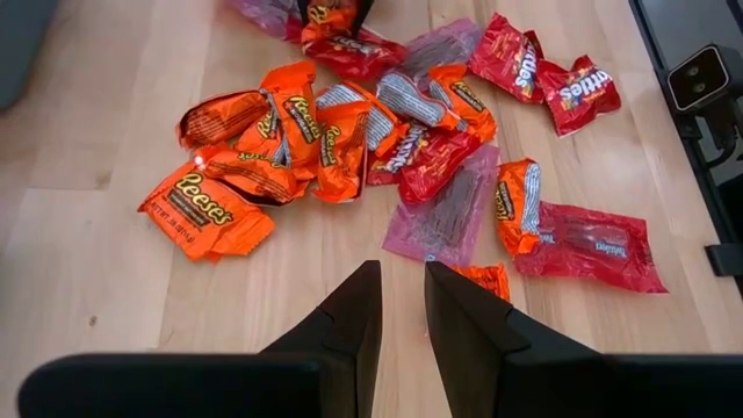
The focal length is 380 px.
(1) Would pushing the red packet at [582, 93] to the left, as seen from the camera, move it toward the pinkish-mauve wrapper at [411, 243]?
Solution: yes
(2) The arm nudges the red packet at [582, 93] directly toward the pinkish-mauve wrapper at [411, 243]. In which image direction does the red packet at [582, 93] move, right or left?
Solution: left
